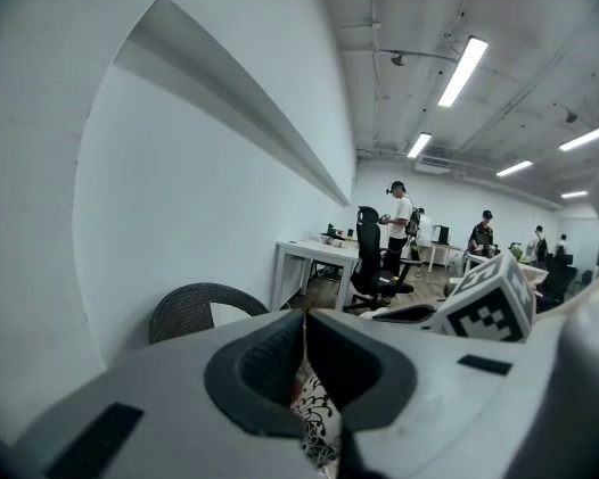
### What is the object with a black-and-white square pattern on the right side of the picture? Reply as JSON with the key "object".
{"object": "marker cube"}

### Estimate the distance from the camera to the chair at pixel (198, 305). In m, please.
0.62

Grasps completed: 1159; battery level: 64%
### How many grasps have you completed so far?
I have completed 1159 grasps.

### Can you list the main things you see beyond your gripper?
People, desks, chairs, a patterned cube, ceiling lights

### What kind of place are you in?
An office or workshop room

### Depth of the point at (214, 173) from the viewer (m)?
0.66

